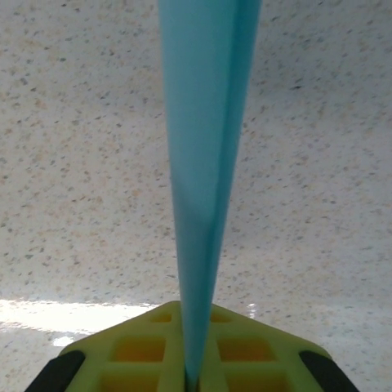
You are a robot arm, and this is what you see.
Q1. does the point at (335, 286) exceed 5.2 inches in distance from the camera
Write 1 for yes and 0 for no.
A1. 1

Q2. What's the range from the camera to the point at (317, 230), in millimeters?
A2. 229 millimeters

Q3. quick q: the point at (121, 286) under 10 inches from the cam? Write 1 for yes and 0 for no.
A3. 1

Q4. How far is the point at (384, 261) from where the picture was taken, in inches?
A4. 9.3 inches

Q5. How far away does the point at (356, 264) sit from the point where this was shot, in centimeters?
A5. 23.5 centimeters

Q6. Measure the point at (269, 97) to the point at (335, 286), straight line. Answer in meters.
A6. 0.144 meters

